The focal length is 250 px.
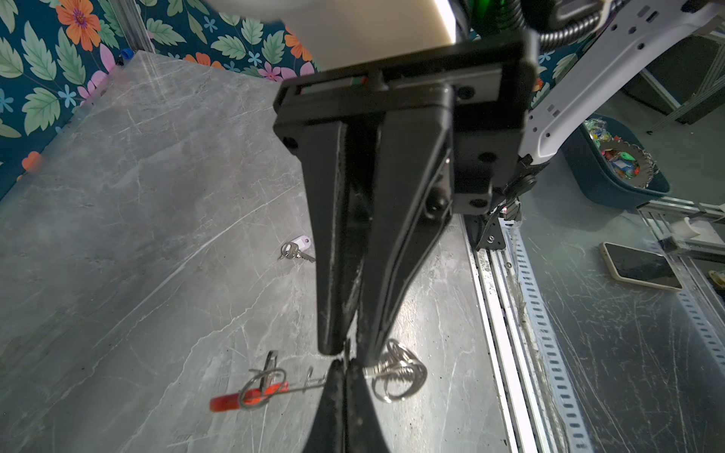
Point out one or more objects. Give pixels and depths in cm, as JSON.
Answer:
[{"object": "lavender tag", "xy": [302, 242], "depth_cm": 41.2}, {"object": "dark blue bin", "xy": [588, 184], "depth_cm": 58.9}, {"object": "phone", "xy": [639, 266], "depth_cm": 52.8}]

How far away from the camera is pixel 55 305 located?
0.308 m

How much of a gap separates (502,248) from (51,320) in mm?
676

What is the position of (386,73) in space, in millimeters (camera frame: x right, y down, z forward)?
(14, -55, 95)

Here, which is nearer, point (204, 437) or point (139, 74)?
point (204, 437)

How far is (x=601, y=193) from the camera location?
0.574 metres

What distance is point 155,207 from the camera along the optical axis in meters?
0.391

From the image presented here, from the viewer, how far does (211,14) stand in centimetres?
54.5

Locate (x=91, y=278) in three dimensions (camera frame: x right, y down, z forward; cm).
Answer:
(-33.3, 6.0, 32.9)

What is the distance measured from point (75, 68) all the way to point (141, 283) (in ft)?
1.362

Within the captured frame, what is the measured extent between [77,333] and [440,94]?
0.442 meters

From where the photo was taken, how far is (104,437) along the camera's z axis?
26.4cm

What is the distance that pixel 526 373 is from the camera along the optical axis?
38.9 centimetres

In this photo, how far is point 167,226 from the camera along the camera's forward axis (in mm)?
381

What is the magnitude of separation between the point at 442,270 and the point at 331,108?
0.403 metres

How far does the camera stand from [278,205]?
436 millimetres

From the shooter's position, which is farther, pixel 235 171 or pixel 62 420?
pixel 235 171

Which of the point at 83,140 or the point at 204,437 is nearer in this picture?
the point at 204,437
